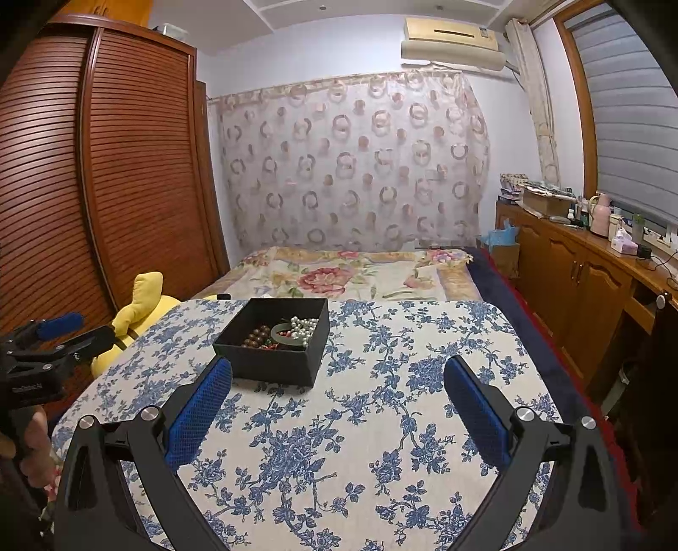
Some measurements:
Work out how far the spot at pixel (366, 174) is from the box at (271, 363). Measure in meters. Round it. about 1.99 m
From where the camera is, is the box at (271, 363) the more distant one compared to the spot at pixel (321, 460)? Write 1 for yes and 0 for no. 1
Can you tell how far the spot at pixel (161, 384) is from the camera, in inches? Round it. about 12 in
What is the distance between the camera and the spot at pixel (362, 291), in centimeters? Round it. about 113 cm
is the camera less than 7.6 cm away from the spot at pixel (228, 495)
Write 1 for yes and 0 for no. 0
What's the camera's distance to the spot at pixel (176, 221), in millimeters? about 1071 mm
